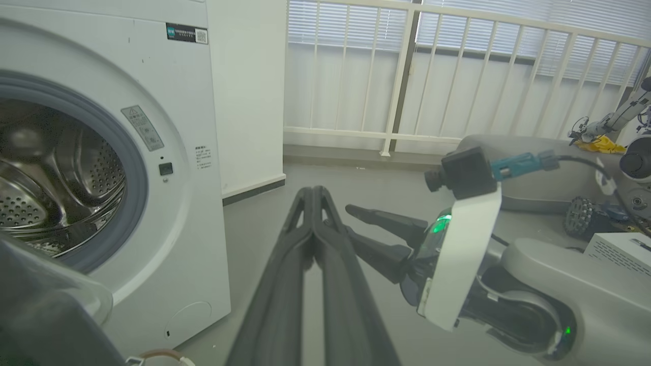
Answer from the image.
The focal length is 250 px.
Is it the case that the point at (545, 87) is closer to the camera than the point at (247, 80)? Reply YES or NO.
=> NO.
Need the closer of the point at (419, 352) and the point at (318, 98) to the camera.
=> The point at (419, 352).
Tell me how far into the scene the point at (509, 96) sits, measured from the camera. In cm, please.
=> Roughly 176 cm.
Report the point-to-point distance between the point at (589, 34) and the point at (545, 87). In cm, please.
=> Roughly 39 cm.
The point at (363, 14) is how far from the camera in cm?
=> Roughly 157 cm.
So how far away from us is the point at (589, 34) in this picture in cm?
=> Roughly 151 cm.
